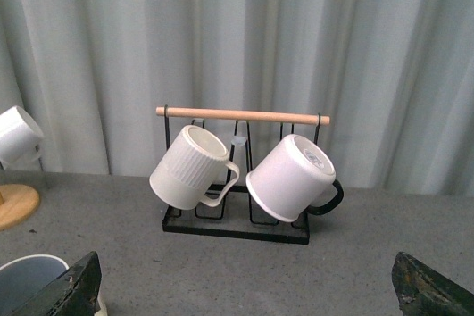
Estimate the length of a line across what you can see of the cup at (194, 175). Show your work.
Actual size ~ 11.6 cm
Endpoints: (173, 206), (219, 140)
Apparent size = sqrt((219 - 173)**2 + (206 - 140)**2) = 80 px
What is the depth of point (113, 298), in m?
0.44
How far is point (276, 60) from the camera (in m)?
0.61
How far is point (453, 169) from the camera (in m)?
0.64
